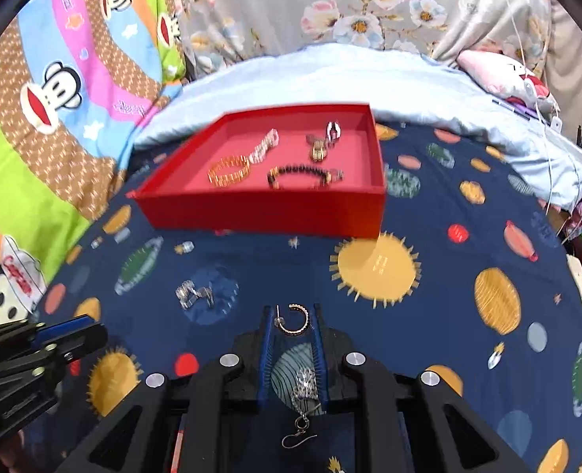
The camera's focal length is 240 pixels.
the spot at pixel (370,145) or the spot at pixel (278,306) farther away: The spot at pixel (370,145).
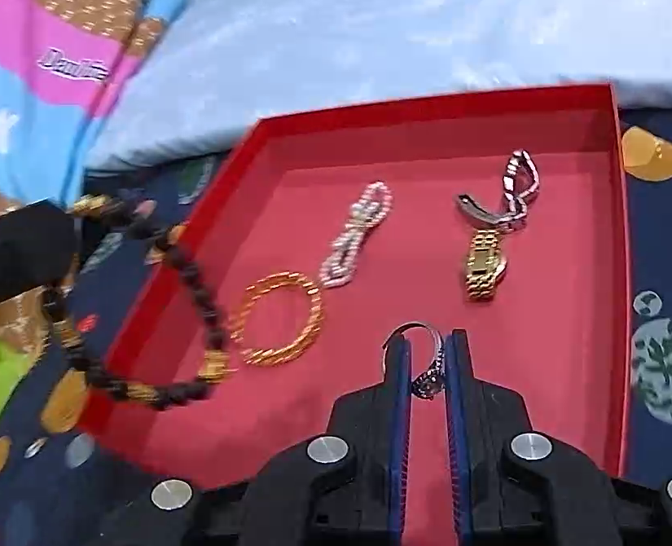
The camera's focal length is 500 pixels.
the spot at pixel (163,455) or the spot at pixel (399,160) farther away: The spot at pixel (399,160).
